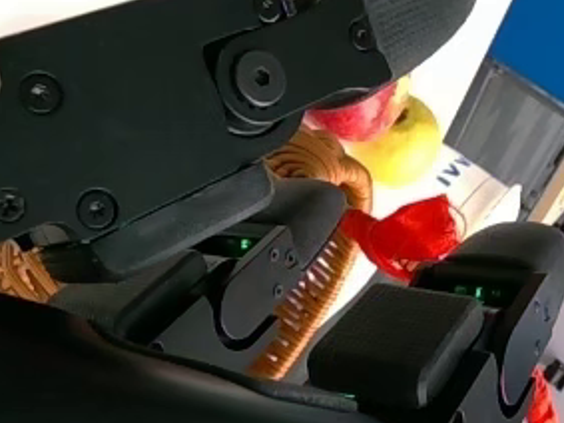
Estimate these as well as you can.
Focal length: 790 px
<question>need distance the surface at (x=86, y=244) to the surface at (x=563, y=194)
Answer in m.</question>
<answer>1.402m.</answer>
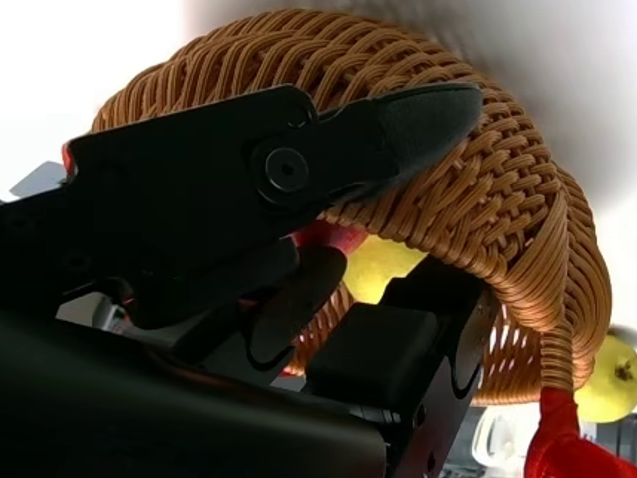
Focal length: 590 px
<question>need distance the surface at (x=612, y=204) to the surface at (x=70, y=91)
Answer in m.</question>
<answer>0.256m.</answer>
